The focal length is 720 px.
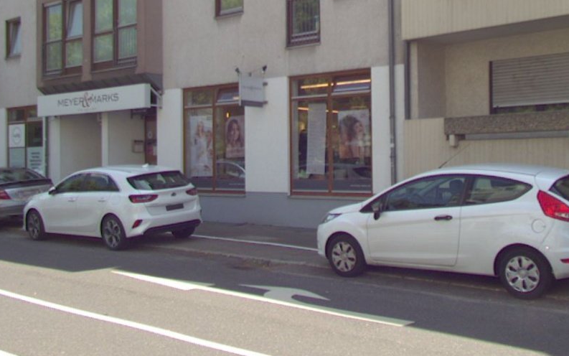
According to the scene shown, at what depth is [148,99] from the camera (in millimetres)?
18190

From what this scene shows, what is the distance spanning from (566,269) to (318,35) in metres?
9.99

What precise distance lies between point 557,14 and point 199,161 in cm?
949

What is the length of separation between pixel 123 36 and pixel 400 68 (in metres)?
8.19

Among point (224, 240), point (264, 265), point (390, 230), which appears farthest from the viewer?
point (224, 240)

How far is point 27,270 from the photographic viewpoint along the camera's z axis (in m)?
11.1

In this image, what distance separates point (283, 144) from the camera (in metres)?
15.9

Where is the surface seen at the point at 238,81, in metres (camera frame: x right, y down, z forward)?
(-1.09, -2.22, 16.84)

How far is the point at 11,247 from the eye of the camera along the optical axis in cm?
1482

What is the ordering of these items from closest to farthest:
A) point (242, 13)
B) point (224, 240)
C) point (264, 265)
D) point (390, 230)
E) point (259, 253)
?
1. point (390, 230)
2. point (264, 265)
3. point (259, 253)
4. point (224, 240)
5. point (242, 13)

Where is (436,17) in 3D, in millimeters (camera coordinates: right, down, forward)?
(2792, -2863, 13055)

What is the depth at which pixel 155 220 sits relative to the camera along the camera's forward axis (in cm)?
1275

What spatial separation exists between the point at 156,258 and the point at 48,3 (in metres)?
11.2

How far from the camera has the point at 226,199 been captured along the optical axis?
17203 mm

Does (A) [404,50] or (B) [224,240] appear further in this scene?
(B) [224,240]

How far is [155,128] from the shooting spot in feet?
69.8

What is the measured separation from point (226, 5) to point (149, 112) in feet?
11.0

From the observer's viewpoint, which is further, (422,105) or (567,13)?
(422,105)

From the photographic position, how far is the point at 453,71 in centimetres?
1439

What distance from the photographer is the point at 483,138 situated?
12303mm

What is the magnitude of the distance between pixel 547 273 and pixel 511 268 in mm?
455

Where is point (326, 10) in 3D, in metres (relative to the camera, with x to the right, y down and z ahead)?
(0.88, -3.47, 15.12)

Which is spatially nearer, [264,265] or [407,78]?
[264,265]
